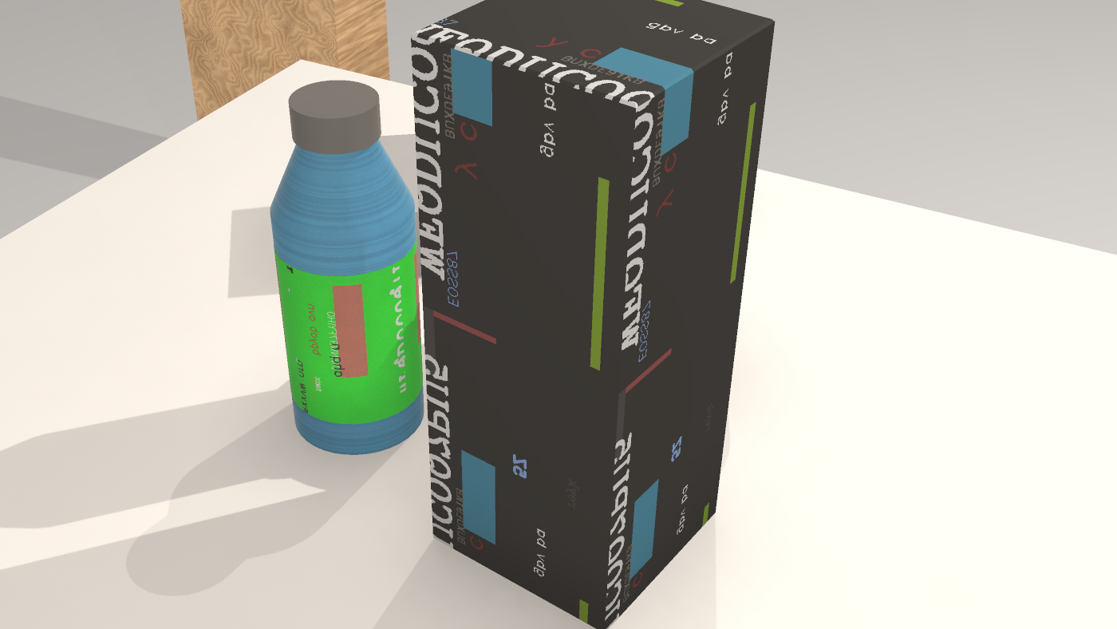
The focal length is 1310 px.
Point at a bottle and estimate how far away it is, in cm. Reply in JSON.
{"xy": [348, 275], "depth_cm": 44.7}
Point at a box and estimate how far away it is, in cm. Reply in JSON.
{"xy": [583, 279], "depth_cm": 35.4}
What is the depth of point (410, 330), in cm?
47.7
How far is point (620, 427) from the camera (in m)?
0.38
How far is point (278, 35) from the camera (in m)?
1.79
